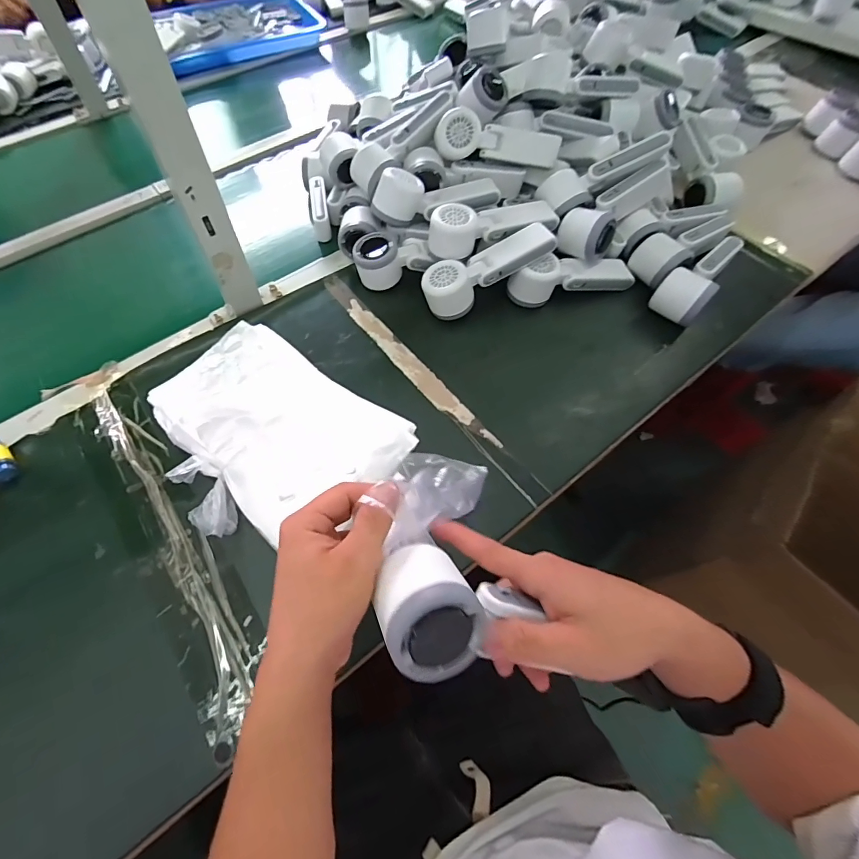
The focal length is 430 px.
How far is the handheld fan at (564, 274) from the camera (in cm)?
56.6
